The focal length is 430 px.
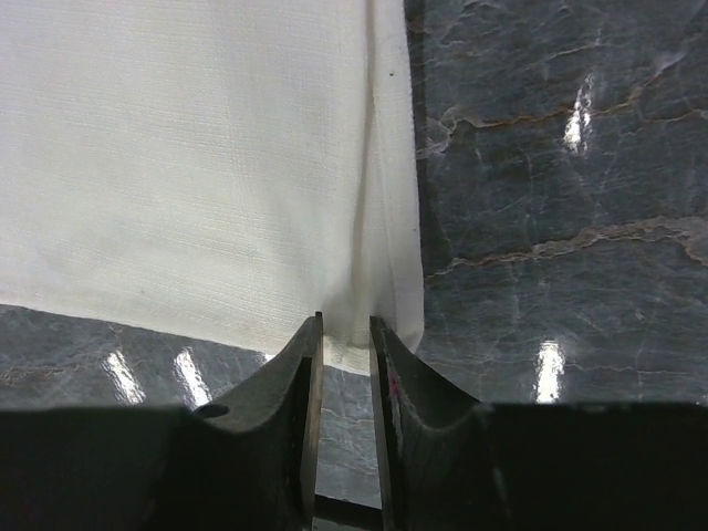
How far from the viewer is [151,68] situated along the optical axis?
0.13m

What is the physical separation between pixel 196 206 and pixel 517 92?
0.11m

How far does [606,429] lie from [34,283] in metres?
0.24

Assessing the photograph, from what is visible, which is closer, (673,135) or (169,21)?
(673,135)

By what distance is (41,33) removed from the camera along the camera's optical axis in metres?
0.14

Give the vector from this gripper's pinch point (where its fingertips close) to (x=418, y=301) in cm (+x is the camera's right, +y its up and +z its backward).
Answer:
(2.4, 0.9, 0.4)

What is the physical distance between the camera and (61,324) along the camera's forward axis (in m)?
0.22

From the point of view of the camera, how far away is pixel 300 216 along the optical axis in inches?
5.50

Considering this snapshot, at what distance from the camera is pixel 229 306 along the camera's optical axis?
169 millimetres

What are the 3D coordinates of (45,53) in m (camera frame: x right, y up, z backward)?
(-0.101, 0.070, -0.141)

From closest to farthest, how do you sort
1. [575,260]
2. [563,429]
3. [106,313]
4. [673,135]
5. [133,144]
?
[563,429] → [673,135] → [575,260] → [133,144] → [106,313]

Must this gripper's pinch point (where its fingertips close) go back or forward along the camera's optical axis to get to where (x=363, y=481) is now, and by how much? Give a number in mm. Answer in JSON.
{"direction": "forward", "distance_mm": 60}

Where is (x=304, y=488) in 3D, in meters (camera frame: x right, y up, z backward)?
(-0.012, -0.057, -0.111)

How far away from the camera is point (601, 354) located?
13.4 cm

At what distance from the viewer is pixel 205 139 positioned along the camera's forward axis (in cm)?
13.8

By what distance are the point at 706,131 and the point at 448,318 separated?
0.08 meters

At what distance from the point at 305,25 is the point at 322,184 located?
0.04m

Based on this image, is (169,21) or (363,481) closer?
(169,21)

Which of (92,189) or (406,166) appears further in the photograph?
(92,189)

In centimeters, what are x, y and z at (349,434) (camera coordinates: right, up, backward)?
(-0.1, -7.5, -19.4)

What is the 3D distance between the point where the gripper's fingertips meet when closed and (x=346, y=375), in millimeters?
34

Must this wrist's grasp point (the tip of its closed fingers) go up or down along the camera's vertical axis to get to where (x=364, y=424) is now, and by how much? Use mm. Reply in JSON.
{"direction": "down", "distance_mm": 47}

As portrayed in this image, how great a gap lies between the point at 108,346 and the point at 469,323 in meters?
0.18

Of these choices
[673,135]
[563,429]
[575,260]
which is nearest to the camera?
[563,429]

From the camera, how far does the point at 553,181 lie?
11.3 centimetres

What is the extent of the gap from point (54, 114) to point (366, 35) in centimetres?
11.7

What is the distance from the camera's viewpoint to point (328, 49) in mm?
113
